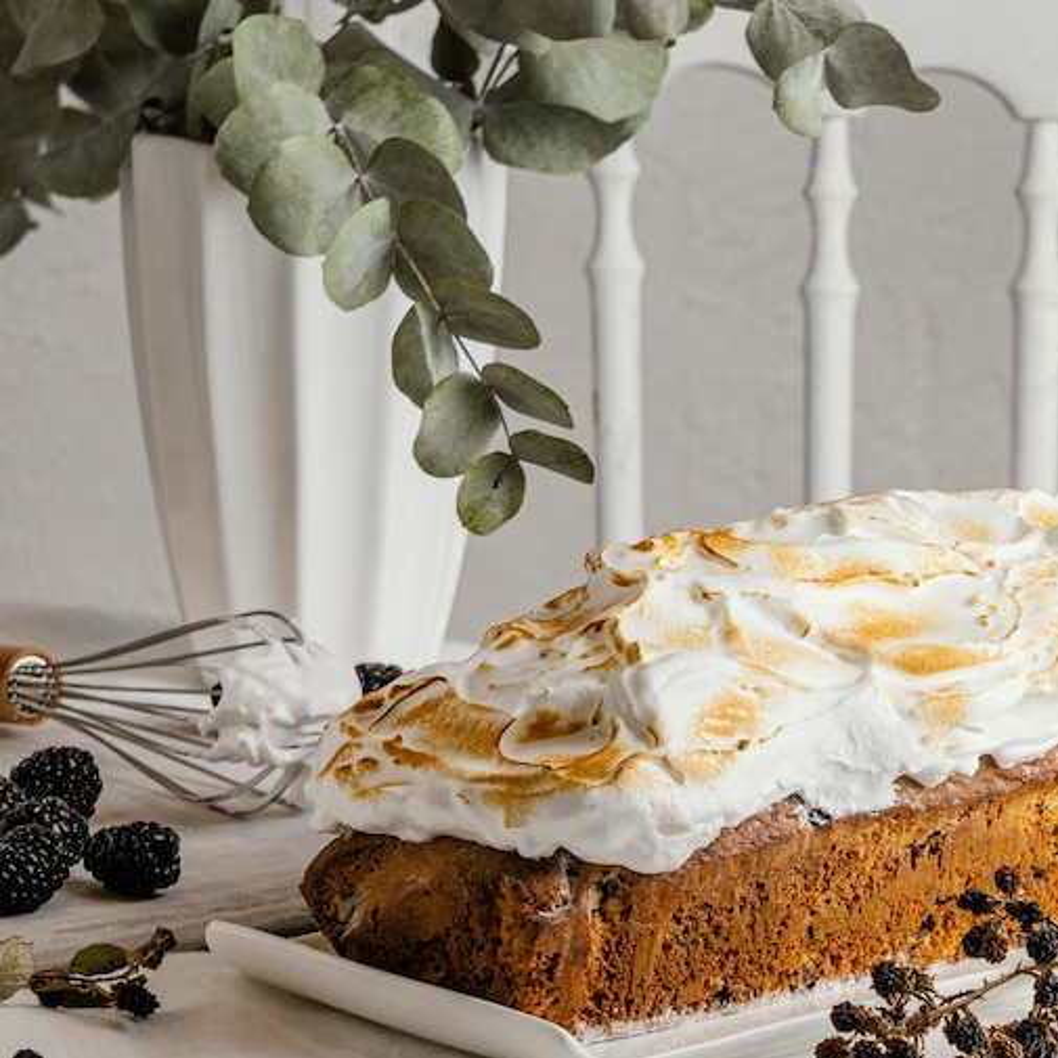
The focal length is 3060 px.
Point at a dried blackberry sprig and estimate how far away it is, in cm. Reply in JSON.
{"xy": [1029, 1042], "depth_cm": 70.7}
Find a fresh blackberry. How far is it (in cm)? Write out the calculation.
Position in the image: (135, 857)
Edges: (82, 857), (181, 857)
Apparent span = 181 - 82 = 99 px
Actual span ≈ 2.8 cm
Depth = focal length × actual span / apparent span = 3060 × 2.8 / 99 = 86.5 cm
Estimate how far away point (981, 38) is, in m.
1.328
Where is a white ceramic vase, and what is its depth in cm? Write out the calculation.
Position in the image: (281, 422)
Edges: (164, 137), (390, 660)
Apparent span = √((390 - 164)² + (660 - 137)²) = 570 px
Actual span ≈ 20.6 cm
Depth = focal length × actual span / apparent span = 3060 × 20.6 / 570 = 110.6 cm
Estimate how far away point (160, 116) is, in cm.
110.3
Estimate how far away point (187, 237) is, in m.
1.087
